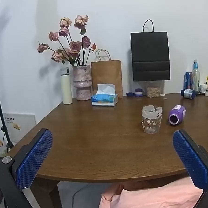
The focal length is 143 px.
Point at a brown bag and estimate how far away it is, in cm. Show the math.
Position in the image: (107, 75)
Edge pixels: (91, 74), (121, 72)
Apparent size = sqrt((121 - 91)**2 + (74 - 72)**2) = 30 px
Actual size ~ 20.8 cm
Depth = focal length * actual size / apparent size = 143 * 20.8 / 30 = 99.1 cm
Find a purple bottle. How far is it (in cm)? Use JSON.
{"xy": [176, 115], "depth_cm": 50.4}
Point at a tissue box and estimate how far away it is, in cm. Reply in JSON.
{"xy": [104, 98], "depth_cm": 82.1}
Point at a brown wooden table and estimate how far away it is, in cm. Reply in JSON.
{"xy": [104, 140], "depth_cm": 45.7}
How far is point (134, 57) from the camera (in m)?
0.916
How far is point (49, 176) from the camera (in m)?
0.279
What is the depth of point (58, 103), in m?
1.098
